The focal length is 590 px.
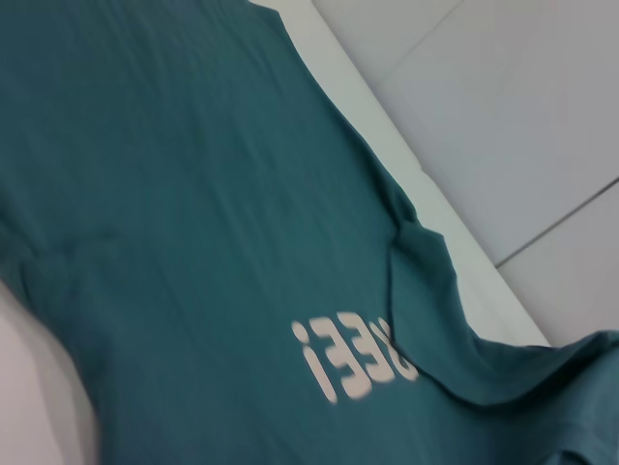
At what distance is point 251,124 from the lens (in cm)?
50.3

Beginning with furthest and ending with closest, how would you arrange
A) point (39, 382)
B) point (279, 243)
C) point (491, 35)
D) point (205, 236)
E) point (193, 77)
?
point (491, 35)
point (193, 77)
point (279, 243)
point (205, 236)
point (39, 382)

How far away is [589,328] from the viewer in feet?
2.684

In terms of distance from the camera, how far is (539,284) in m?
0.857

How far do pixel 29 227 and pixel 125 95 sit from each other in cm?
15.5

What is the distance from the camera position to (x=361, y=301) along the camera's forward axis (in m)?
0.444

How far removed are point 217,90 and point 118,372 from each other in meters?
0.311

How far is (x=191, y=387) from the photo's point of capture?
259mm

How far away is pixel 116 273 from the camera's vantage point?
0.268 metres

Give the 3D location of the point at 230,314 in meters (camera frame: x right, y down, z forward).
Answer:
(-0.038, 0.042, 0.313)

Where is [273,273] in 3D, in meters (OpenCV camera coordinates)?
(-0.019, 0.024, 0.372)

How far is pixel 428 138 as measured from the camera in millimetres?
960

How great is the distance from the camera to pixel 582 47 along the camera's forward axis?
84.3cm

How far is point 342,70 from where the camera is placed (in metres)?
0.937

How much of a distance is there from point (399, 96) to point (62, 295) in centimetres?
83.9

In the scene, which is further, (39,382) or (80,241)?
(80,241)

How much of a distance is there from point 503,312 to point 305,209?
376mm

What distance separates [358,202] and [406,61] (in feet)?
1.628

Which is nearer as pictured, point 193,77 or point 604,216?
point 193,77

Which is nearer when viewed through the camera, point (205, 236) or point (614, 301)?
point (205, 236)

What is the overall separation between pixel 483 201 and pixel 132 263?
72.6 centimetres

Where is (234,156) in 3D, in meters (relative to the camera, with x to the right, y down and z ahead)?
(-0.051, -0.059, 0.439)

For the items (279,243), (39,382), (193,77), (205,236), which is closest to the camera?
(39,382)
